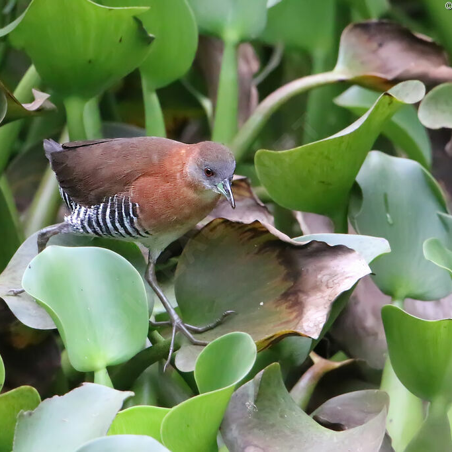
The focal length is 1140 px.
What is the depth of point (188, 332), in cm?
54.5
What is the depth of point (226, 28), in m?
0.67
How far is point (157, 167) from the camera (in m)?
0.65
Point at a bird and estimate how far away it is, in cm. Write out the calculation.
Pixel: (141, 198)
Endpoints: (45, 141), (232, 312)
Span in the image = √((232 - 45)² + (312 - 141)²) = 253 px
Physical span ≈ 14.0 cm
Depth = focal length × physical span / span in the image = 1140 × 14.0 / 253 = 63.1 cm
